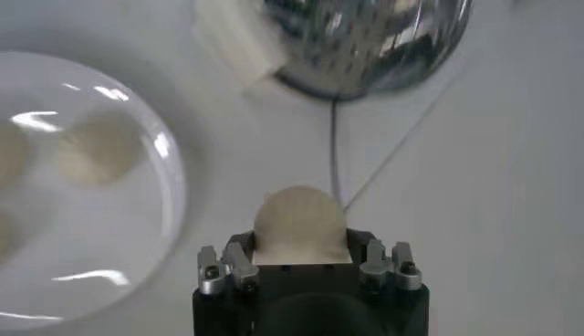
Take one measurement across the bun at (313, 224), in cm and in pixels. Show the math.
True size ≈ 7.0 cm
Opposite edges: (255, 224), (346, 224)
Size in pixels = 346 - 255 = 91 px
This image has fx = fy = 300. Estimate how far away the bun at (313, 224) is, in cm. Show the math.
Distance = focal length · true size / size in pixels = 300 · 7.0 / 91 = 23.1 cm
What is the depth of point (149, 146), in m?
0.399
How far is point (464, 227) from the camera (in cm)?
74.3
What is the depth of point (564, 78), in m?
0.872
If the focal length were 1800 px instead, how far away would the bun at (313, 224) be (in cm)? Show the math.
Distance = focal length · true size / size in pixels = 1800 · 7.0 / 91 = 138.5 cm
